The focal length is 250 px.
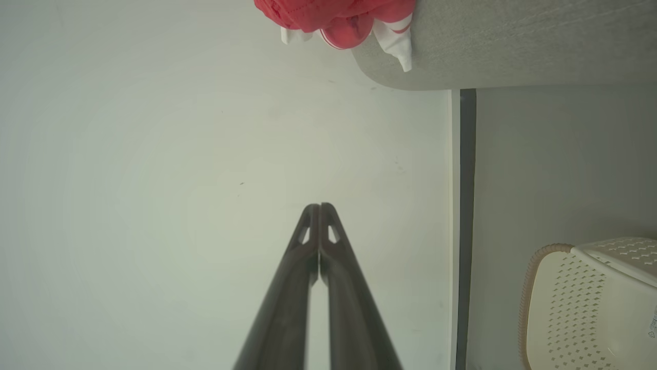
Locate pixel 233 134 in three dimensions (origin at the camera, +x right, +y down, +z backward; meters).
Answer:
(-0.200, -0.105, -0.538)

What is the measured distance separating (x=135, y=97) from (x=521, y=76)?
60.4 centimetres

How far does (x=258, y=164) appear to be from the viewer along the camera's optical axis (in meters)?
0.566

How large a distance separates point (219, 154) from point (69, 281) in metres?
0.471

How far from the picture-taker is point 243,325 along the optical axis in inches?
27.07

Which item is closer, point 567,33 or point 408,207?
point 567,33

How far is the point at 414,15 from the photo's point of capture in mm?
210

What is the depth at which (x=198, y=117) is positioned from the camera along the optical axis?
516 mm

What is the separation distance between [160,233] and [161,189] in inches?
4.22

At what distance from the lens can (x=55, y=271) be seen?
1.795 ft

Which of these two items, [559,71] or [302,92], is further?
[302,92]

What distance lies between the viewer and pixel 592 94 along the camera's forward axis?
35.5cm

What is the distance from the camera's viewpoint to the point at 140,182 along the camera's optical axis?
0.531 m

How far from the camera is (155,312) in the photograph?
0.628m

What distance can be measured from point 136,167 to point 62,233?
230 mm

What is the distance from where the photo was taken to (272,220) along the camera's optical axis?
612 millimetres

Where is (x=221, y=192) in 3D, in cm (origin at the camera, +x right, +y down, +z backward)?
(-23.8, 2.1, -57.1)

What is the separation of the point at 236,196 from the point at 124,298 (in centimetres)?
38.6

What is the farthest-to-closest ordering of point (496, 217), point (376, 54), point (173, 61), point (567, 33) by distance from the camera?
point (496, 217) > point (173, 61) > point (376, 54) > point (567, 33)

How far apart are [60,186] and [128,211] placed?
0.446 feet

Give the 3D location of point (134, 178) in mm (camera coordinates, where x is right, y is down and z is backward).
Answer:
(-408, -11, -526)

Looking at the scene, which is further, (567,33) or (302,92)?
(302,92)

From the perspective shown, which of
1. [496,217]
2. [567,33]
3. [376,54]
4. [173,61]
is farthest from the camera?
[496,217]
